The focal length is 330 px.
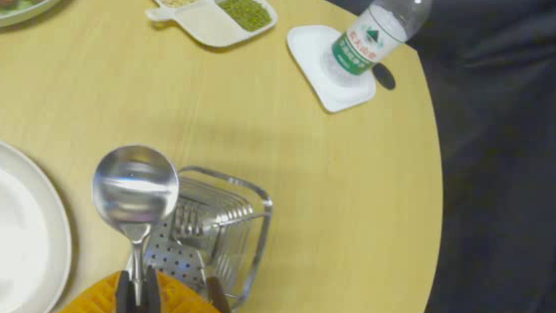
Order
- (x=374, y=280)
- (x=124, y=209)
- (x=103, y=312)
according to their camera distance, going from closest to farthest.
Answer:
(x=103, y=312), (x=124, y=209), (x=374, y=280)

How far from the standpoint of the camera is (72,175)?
259mm

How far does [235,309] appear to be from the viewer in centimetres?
29.1

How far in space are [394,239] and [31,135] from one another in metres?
0.463

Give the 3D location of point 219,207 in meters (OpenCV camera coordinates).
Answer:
(-0.054, 0.056, 0.309)

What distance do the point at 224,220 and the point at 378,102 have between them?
0.327 meters

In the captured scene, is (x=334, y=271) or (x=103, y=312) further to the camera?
(x=334, y=271)

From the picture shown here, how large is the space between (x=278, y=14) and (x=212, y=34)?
150 mm

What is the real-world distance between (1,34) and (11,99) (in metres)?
0.116

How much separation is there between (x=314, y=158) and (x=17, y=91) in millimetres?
348

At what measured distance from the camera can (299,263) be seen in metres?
0.341

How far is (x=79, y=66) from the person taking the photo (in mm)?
299

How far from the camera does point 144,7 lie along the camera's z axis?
0.374 metres

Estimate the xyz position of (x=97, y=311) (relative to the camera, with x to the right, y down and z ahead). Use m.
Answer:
(-0.057, 0.064, 0.091)

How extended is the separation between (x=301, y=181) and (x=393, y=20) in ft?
0.789

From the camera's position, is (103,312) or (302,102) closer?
(103,312)

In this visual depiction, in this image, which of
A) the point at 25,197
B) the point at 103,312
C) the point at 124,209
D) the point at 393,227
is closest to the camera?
the point at 103,312

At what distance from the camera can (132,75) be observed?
1.070 feet

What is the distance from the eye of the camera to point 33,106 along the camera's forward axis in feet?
0.849

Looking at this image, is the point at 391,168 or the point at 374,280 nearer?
the point at 374,280

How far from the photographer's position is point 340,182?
1.333 feet

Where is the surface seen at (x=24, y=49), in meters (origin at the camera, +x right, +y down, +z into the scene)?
(-0.274, -0.144, 0.272)

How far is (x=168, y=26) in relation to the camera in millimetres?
377
